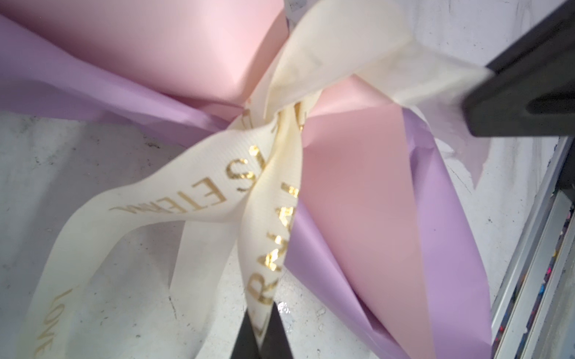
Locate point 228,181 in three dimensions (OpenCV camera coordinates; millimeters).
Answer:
(-16, 1, 67)

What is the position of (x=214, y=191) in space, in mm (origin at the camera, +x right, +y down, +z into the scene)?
(-21, 3, 68)

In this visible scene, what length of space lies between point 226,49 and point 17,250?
150 mm

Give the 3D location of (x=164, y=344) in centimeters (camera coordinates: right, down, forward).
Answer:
(-7.3, 9.1, 14.1)

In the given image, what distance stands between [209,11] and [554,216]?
369 millimetres

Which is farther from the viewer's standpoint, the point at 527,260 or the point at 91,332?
the point at 527,260

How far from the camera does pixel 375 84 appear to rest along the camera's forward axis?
0.081 metres

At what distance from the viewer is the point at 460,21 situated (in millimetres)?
242

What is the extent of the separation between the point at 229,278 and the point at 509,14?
35.1 centimetres

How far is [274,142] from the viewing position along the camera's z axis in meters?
0.069

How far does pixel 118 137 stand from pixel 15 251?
2.96 inches

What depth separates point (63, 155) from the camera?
0.126m

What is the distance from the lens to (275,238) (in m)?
0.070

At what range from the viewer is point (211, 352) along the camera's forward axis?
0.496 feet

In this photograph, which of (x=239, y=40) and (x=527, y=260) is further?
(x=527, y=260)

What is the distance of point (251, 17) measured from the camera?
69mm

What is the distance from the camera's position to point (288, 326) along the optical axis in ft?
0.557

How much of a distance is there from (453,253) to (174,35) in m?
0.149

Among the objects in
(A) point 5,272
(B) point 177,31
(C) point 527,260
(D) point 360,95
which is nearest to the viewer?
(B) point 177,31

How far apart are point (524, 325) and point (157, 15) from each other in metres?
0.361

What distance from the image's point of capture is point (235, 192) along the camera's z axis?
6.9cm

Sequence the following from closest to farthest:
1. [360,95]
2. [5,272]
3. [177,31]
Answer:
[177,31]
[360,95]
[5,272]

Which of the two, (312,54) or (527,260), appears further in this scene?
(527,260)
